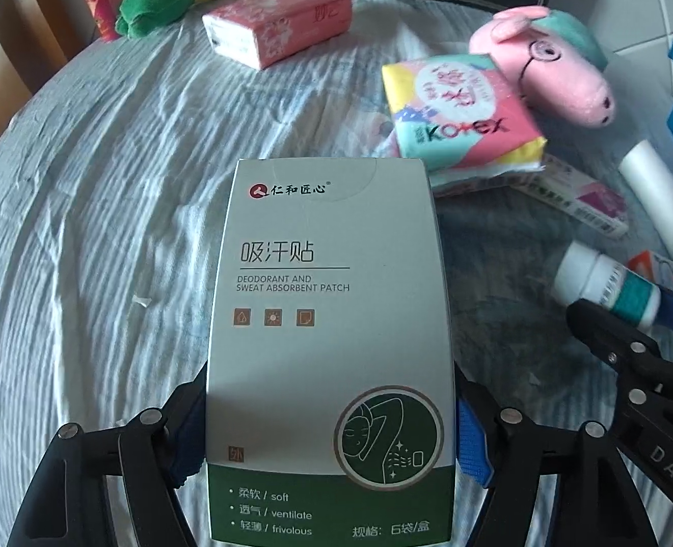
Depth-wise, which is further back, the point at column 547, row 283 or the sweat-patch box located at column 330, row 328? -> point at column 547, row 283
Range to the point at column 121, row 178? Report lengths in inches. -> 7.1
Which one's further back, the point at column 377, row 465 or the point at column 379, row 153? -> point at column 379, row 153
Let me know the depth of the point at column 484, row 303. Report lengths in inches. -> 5.5
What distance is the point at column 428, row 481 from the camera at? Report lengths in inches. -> 2.9
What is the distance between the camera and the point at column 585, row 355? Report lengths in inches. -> 5.0
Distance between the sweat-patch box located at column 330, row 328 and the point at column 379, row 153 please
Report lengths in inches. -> 4.9
